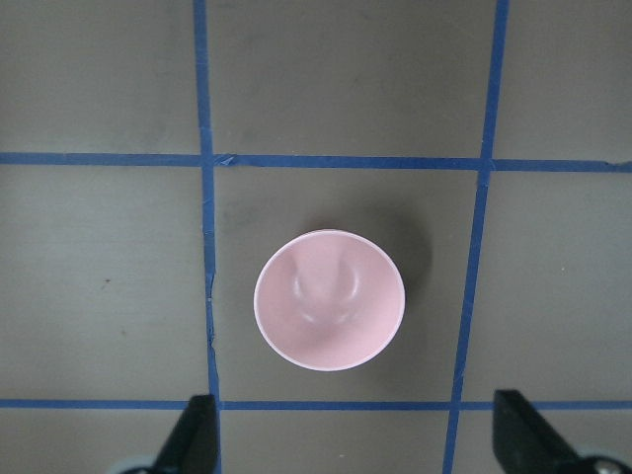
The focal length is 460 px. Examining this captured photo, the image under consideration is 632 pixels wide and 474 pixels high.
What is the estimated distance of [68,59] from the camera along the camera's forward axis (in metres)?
0.361

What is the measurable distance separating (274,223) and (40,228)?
0.665 feet

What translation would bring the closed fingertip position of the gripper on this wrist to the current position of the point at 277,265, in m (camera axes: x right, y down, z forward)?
(-0.045, -0.036, 0.222)

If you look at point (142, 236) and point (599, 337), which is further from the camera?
point (599, 337)

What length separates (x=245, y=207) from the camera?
1.302 feet

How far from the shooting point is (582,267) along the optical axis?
1.369 feet

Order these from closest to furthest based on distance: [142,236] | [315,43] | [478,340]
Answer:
1. [315,43]
2. [142,236]
3. [478,340]

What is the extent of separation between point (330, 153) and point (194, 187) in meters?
0.119

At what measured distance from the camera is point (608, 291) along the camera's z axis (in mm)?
424

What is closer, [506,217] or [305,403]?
[506,217]

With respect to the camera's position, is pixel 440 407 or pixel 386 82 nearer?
pixel 386 82

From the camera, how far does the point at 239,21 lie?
0.356 meters

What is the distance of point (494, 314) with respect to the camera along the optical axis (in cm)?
42.9

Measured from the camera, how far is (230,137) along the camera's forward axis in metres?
0.380

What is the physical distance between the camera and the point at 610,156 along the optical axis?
39.0 cm

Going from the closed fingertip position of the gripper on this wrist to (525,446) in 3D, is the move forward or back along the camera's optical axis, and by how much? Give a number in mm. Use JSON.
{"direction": "back", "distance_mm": 38}

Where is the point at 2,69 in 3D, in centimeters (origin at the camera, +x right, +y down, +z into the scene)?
(-25.0, -13.4, 36.2)

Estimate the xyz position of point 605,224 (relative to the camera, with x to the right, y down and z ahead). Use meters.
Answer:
(0.257, -0.012, 0.406)

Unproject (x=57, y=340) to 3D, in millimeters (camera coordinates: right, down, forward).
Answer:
(-243, 95, 427)

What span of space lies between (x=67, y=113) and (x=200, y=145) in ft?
0.360

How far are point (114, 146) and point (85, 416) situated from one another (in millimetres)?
268

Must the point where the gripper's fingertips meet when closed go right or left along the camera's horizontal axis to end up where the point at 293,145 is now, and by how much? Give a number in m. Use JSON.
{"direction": "left", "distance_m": 0.032}

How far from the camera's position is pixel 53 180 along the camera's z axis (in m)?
0.386

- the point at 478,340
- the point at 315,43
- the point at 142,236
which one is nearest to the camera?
the point at 315,43

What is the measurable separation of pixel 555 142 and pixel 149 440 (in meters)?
0.472

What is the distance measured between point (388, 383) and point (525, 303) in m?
0.150

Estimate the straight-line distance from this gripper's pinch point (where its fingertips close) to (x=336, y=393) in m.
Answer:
0.304
